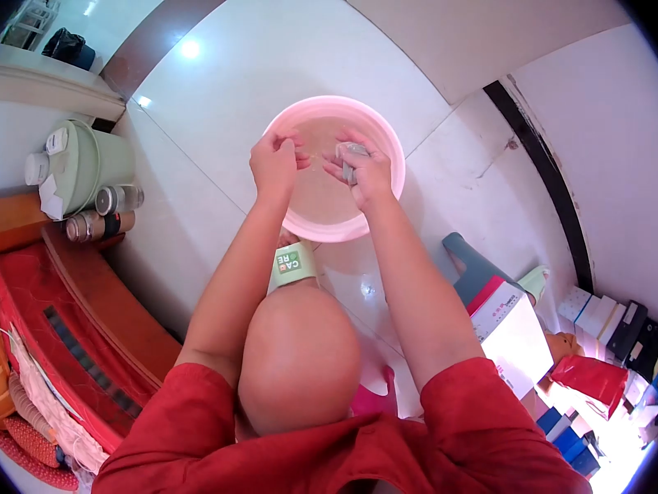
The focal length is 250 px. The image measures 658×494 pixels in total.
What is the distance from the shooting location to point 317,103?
17.92 inches

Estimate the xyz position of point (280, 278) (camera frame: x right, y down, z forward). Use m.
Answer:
(-0.114, 0.075, 0.586)

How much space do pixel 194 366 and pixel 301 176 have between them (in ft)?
1.585

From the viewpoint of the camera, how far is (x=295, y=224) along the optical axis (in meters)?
0.564

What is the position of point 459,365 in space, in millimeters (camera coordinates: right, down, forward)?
(128, 115, 203)

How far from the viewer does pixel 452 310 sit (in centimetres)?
24.5

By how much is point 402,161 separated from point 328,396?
1.603ft

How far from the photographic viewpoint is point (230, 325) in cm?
26.4

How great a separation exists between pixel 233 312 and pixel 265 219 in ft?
0.380

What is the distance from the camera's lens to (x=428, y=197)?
649 mm

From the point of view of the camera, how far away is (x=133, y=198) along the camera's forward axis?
58.8 cm

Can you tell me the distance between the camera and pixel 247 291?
0.931ft

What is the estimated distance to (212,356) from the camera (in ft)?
0.803

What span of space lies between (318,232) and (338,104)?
282 millimetres

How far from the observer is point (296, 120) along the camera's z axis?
500 mm

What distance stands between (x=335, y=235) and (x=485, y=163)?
0.519 meters

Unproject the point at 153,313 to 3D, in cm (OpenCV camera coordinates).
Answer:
(-63.1, 24.0, 72.8)
